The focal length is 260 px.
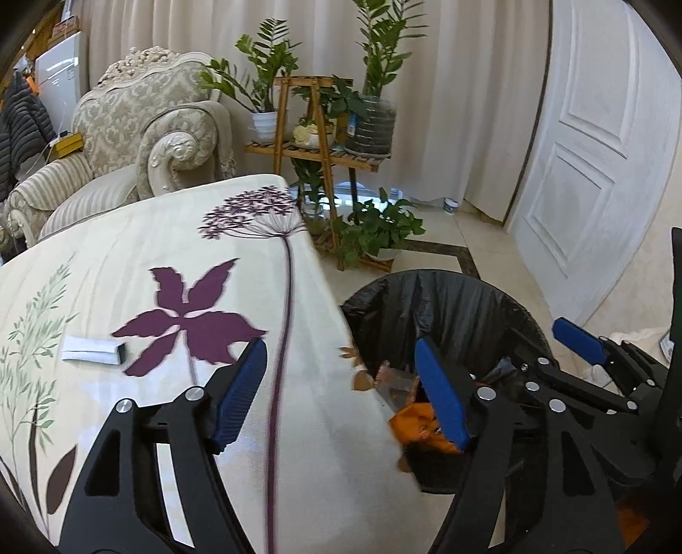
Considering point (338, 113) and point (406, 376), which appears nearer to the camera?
point (406, 376)

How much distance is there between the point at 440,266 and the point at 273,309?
1.15 m

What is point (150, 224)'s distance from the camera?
263mm

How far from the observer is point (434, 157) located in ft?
4.46

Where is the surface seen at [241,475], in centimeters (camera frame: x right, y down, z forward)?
(-5.1, 10.2, 9.7)

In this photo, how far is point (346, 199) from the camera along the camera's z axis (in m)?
1.27

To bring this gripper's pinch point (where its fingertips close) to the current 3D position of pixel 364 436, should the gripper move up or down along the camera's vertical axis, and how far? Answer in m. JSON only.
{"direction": "down", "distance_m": 0.051}

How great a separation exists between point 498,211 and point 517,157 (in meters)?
0.40

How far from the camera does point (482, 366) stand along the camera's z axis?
0.993 feet

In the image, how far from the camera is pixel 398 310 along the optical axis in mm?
318

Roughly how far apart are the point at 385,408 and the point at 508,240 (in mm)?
1677

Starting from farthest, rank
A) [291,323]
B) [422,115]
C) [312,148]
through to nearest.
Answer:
[422,115] → [312,148] → [291,323]

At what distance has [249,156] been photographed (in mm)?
1348

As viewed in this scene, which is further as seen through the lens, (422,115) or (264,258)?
(422,115)

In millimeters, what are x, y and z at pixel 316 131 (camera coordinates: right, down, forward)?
(-89, -504, 825)

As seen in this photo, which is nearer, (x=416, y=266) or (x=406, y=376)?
(x=406, y=376)

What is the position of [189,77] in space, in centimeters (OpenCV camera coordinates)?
(-83.9, -109.2, 95.3)

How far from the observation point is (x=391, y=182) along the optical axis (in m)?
1.52

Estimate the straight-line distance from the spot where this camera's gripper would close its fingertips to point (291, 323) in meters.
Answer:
0.05

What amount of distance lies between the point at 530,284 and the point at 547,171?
0.64 meters

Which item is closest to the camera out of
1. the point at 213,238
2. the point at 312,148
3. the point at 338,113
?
the point at 213,238

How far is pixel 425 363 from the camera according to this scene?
0.10m

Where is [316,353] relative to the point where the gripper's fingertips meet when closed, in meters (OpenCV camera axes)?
(-0.015, 0.013, 0.027)

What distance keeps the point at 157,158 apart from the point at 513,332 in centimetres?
103.3

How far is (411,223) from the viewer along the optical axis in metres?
0.94

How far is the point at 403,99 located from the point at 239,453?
1536 mm

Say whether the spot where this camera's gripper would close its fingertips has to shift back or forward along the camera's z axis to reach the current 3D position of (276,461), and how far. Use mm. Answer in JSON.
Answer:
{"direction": "back", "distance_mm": 25}
